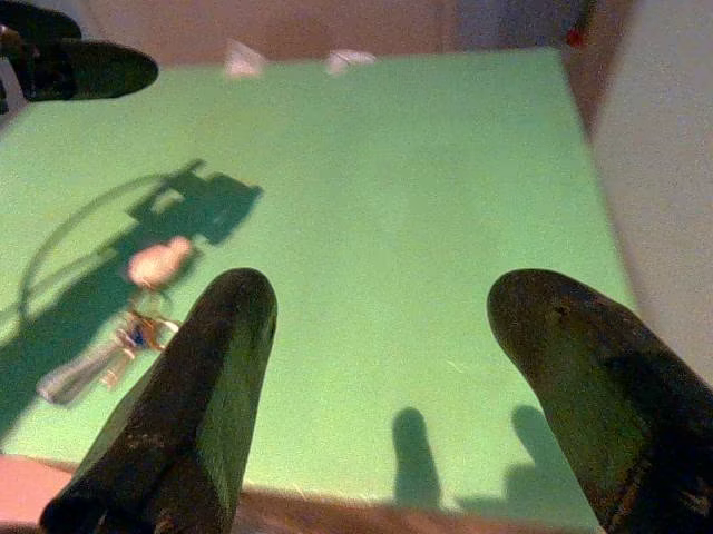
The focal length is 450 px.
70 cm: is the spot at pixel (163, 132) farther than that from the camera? no
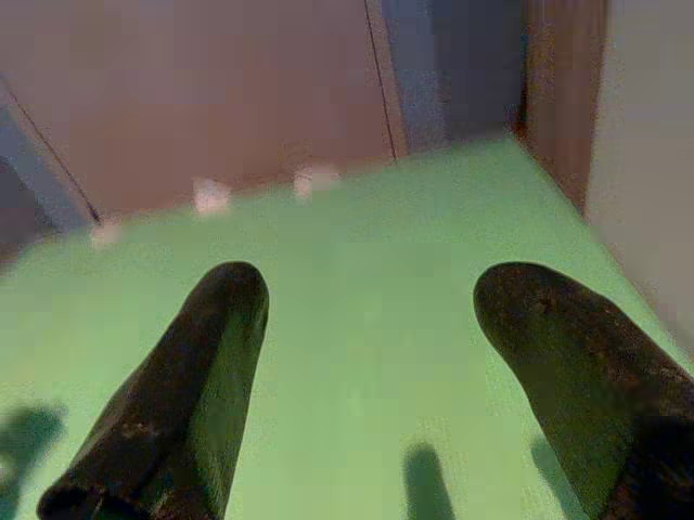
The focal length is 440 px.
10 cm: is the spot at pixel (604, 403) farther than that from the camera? no
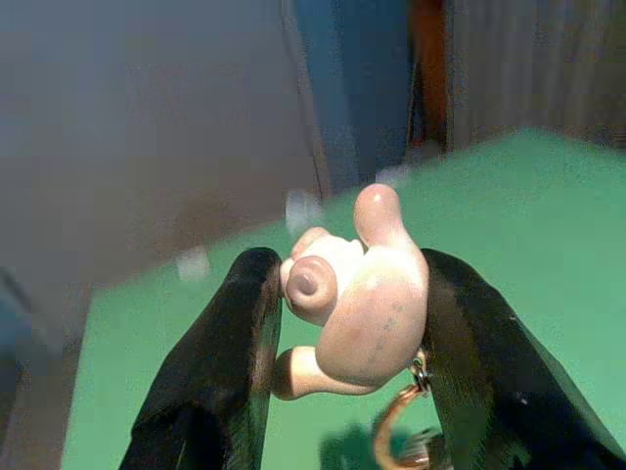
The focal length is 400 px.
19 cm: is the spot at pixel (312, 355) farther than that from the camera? no
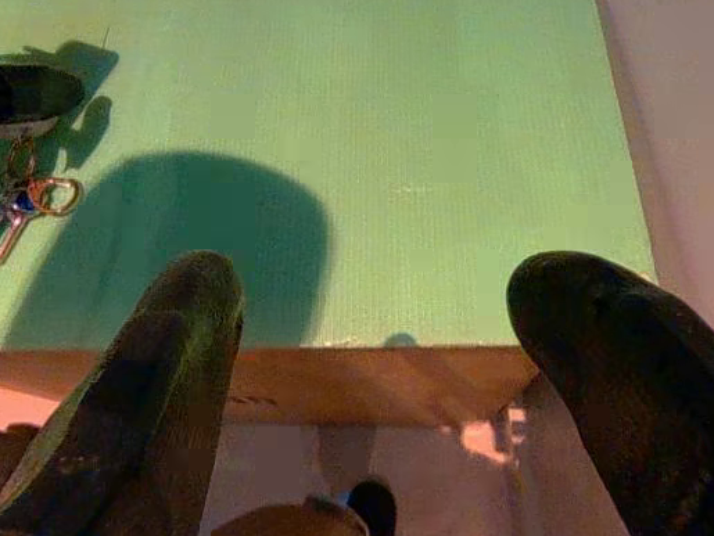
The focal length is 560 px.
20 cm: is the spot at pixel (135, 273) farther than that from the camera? yes
